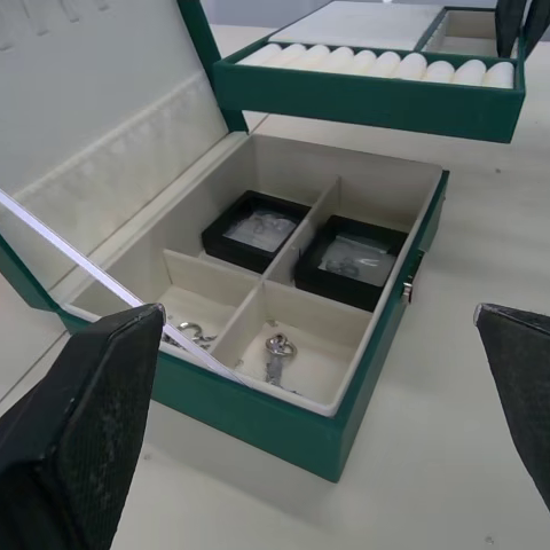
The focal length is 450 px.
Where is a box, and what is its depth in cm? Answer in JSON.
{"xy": [460, 34], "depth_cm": 36.7}
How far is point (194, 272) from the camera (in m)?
0.308
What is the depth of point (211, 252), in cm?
34.7
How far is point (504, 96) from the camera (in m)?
0.234
